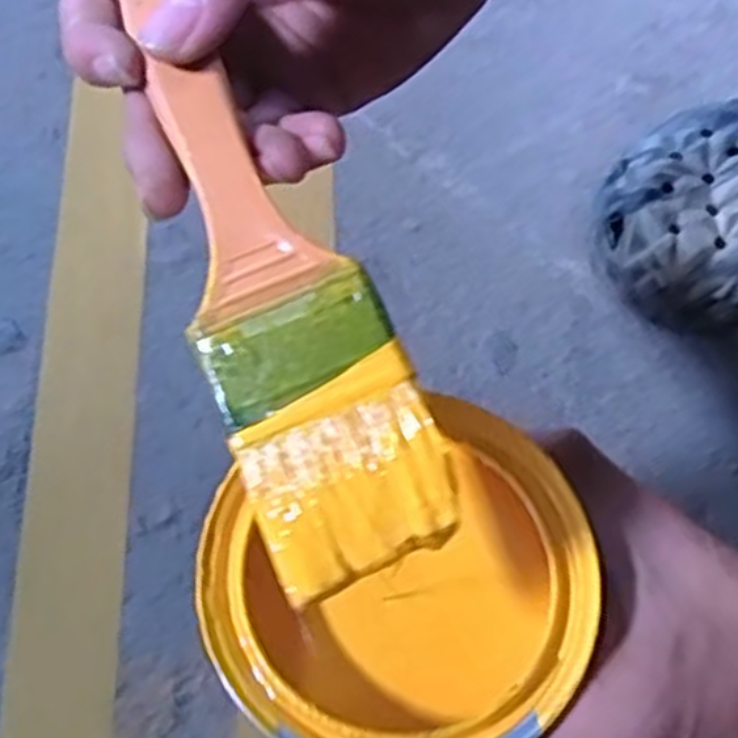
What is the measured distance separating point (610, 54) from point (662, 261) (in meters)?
0.18

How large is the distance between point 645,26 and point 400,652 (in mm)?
440

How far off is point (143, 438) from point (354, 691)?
206mm

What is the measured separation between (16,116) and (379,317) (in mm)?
383

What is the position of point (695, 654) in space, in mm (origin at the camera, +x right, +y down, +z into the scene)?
(88, 77, 285)

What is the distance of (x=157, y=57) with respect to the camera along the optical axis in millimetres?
247

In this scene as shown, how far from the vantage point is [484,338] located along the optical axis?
1.649 ft

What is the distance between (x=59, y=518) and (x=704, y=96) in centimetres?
42.1

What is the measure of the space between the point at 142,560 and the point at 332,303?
246mm

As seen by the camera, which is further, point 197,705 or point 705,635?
point 197,705

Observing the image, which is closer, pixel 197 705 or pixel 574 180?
pixel 197 705

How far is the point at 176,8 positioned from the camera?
9.68 inches

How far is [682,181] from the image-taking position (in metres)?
0.49

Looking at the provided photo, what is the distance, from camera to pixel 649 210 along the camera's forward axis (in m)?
0.48

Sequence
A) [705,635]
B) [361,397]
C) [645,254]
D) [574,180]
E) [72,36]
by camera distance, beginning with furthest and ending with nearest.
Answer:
[574,180] → [645,254] → [705,635] → [72,36] → [361,397]

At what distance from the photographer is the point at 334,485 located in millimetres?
231

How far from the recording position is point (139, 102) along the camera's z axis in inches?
10.38

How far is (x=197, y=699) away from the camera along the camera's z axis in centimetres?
42.5

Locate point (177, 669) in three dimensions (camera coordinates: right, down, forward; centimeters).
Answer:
(-8.2, 12.7, 42.9)

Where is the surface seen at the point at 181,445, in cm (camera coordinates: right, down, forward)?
(-8.8, 3.5, 46.7)

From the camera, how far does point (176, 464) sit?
463mm

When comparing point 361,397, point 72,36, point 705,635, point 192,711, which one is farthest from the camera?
point 192,711
